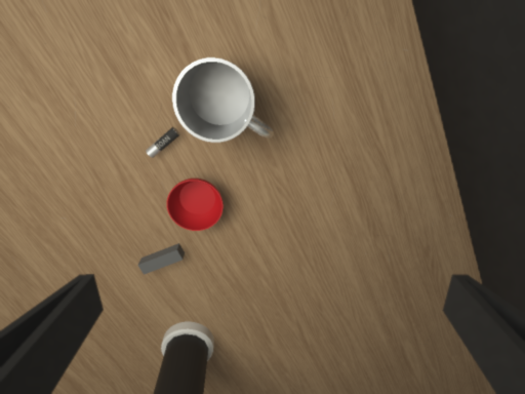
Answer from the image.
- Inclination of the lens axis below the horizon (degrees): 68
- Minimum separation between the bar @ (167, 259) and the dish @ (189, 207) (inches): 1.8
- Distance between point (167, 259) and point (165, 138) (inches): 7.3
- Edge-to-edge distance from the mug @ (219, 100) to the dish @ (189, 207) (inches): 2.8
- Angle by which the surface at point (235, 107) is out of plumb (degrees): 90
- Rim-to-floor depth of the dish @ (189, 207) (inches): 1.2
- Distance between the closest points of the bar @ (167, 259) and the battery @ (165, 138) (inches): 5.6
